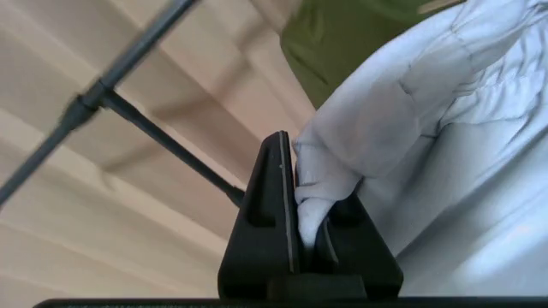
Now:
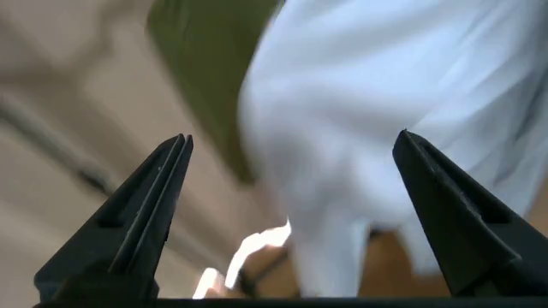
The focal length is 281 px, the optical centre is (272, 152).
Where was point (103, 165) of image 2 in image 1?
[245, 176]
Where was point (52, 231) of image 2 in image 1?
[210, 230]
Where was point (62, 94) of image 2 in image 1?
[211, 116]
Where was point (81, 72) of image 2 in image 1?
[225, 94]
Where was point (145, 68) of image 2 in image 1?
[278, 84]
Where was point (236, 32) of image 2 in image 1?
[378, 34]
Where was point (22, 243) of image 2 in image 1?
[190, 236]
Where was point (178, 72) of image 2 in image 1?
[311, 83]
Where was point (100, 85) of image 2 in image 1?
[240, 103]
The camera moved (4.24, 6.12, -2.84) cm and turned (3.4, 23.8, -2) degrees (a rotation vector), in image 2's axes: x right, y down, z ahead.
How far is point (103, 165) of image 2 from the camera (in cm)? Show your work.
Match in image 1: (245, 176)
Lens distortion: small
Corrected for the turn = (245, 176) rotated by (-3.4, -23.8, 2) degrees = (112, 194)
Parallax in y = 194 - 165 = 29 px
Pixels from centre = 194 - 152 = 42 px
Depth = (focal length · move down - pixels from centre · move ahead) / parallax = (281 · 6.12 - 42 · (-2.84)) / 29 = (1719.72 - (-119.28)) / 29 = 1839 / 29 = 63.4 cm
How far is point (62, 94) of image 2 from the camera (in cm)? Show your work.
Match in image 1: (211, 116)
Lens distortion: small
Corrected for the turn = (211, 116) rotated by (-3.4, -23.8, 2) degrees = (70, 123)
Parallax in y = 123 - 94 = 29 px
Pixels from centre = 123 - 152 = -29 px
Depth = (focal length · move down - pixels from centre · move ahead) / parallax = (281 · 6.12 - (-29) · (-2.84)) / 29 = (1719.72 - 82.36) / 29 = 1637.36 / 29 = 56.5 cm
